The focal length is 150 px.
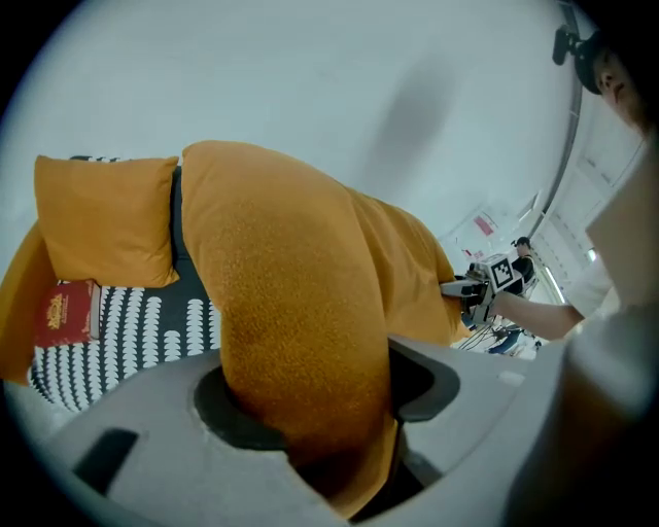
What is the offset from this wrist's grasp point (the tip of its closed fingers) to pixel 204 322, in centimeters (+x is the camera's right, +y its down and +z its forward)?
(-38.5, 13.3, 26.9)

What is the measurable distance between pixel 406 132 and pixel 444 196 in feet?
1.548

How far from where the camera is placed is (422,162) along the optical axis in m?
0.517

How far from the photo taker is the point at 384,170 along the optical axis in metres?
0.523

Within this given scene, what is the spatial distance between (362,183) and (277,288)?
0.590 metres

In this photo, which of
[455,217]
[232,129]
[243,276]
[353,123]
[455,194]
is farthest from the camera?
[455,217]

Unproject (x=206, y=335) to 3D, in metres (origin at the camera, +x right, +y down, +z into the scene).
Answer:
(-0.361, 0.218, 0.363)

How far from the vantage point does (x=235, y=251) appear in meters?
0.075

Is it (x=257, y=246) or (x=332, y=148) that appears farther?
(x=332, y=148)

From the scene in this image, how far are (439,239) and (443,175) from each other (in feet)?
1.968

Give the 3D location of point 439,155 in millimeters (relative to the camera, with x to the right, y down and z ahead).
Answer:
(463, -445, 501)

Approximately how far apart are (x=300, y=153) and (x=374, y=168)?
27.2 cm

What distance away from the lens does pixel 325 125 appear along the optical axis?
35.9cm

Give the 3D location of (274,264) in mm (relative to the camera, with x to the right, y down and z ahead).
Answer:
(-28, 1, 78)

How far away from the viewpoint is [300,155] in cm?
41.7

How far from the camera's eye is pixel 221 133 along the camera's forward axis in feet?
0.965

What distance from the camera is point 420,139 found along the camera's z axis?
1.431 ft

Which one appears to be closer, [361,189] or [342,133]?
[342,133]

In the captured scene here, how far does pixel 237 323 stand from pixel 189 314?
19.59 inches

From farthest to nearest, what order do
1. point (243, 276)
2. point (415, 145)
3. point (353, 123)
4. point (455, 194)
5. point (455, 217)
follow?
point (455, 217) → point (455, 194) → point (415, 145) → point (353, 123) → point (243, 276)

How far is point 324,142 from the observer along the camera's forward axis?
401mm

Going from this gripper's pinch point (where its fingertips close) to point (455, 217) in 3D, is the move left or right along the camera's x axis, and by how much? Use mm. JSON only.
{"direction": "right", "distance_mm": 866}

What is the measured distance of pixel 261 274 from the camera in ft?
0.248

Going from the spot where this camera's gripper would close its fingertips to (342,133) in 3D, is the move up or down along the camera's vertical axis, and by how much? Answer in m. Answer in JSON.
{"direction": "up", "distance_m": 0.437}

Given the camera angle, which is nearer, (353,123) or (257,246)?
(257,246)

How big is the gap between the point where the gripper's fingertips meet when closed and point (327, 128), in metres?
0.507

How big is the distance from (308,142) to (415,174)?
46.1cm
